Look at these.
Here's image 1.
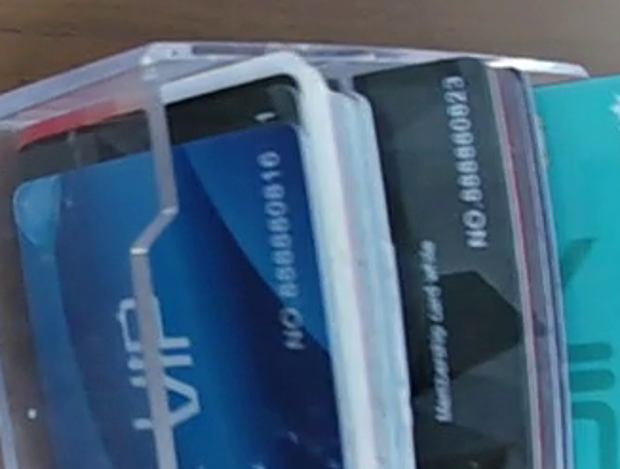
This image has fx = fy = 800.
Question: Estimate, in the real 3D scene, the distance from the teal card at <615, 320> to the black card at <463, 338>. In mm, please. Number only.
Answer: 40

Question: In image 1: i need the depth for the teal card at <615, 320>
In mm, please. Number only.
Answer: 140

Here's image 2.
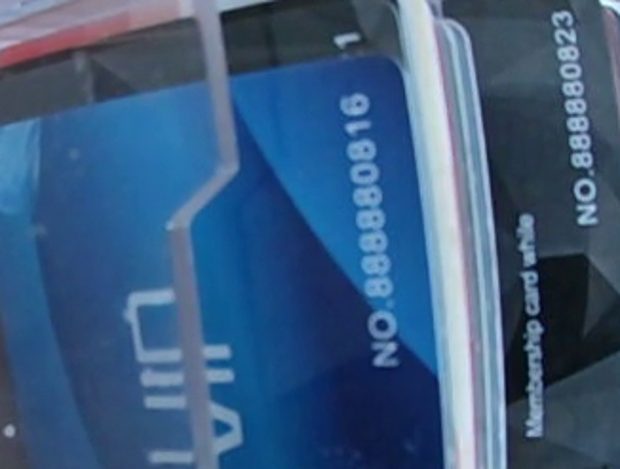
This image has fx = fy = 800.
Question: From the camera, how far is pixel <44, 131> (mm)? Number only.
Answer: 81

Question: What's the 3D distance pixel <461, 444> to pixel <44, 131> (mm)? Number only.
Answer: 53

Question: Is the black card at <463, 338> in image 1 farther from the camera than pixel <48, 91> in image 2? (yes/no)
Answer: yes

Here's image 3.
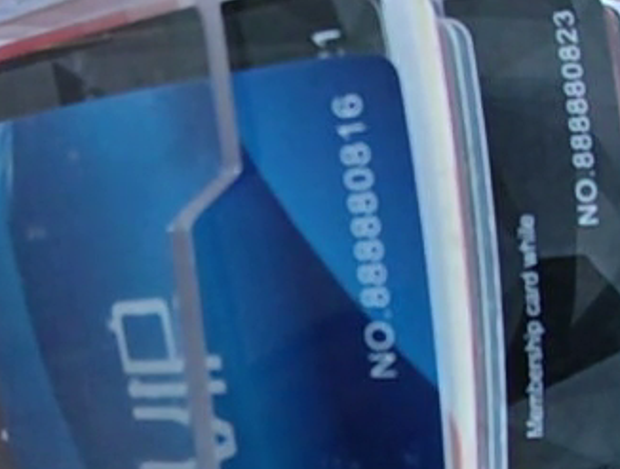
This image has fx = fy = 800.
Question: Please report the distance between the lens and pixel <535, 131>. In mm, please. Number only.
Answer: 87

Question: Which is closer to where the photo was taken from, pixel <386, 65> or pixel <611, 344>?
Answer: pixel <386, 65>

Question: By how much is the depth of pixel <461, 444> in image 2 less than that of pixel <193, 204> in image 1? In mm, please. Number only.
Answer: 37

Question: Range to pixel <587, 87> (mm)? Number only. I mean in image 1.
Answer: 143

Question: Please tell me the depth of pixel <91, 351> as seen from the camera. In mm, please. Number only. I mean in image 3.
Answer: 81

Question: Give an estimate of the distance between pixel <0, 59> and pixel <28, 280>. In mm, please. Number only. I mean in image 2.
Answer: 25

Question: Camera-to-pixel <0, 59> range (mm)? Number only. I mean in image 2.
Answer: 84

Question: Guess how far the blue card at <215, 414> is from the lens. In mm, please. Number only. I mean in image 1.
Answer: 109

